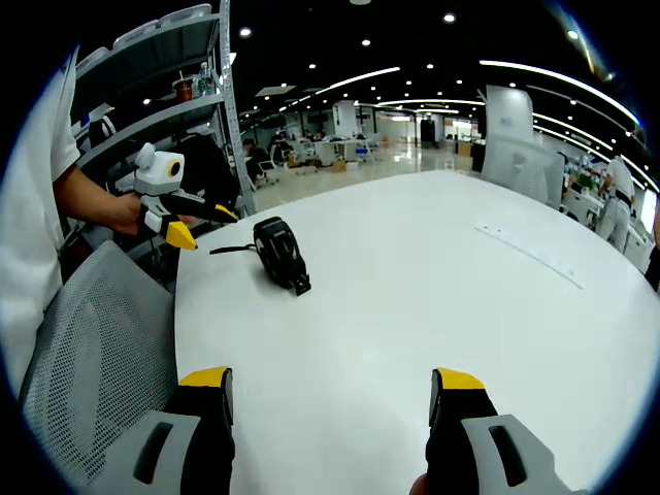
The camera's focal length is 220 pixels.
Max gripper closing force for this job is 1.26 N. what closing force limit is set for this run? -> 1.26 N max
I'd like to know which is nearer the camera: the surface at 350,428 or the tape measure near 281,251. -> Looking at the surface at 350,428 and the tape measure near 281,251, the camera sits closer to the surface at 350,428.
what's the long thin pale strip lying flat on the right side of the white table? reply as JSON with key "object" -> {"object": "ruler"}
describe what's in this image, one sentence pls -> A fisheye view over a white table in an open office, with two yellow-tipped gripper jaws at the bottom, a few items on the table, metal shelving on the left and people in the background.
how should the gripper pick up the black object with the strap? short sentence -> Close the jaws across the narrow sides of its body and keep the loose strap clear of the fingers.
